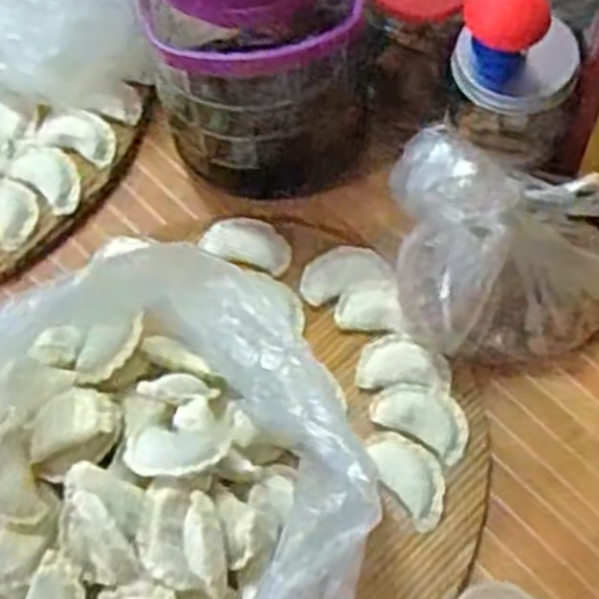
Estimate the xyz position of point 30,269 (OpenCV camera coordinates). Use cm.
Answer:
(-20.4, -2.4, 74.9)

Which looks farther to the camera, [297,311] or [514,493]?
[297,311]

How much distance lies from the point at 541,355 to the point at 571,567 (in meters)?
0.141

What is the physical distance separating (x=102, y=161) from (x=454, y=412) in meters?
0.339

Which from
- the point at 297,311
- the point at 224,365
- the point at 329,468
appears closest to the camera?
the point at 329,468

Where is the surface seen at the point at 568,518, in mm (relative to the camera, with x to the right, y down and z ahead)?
(176, 143, 614)

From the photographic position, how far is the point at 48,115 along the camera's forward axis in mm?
778

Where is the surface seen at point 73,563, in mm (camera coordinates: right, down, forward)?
(-133, 157, 593)

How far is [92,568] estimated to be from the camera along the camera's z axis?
589 mm

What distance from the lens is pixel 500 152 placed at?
2.210 feet

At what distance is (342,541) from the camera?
529 mm

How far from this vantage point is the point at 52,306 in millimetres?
589

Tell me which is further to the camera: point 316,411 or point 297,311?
point 297,311

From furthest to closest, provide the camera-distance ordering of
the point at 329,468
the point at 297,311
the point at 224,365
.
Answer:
1. the point at 297,311
2. the point at 224,365
3. the point at 329,468

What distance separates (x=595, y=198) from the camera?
658 mm

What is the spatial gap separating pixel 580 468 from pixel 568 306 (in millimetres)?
109

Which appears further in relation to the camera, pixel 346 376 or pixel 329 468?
pixel 346 376

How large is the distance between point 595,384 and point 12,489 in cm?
39.2

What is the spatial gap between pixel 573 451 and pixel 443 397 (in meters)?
0.096

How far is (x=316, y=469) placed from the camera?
54.6 centimetres

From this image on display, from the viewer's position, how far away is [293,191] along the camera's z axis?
75.2 centimetres

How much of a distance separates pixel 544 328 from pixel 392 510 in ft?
0.522

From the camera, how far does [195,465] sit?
1.896 ft
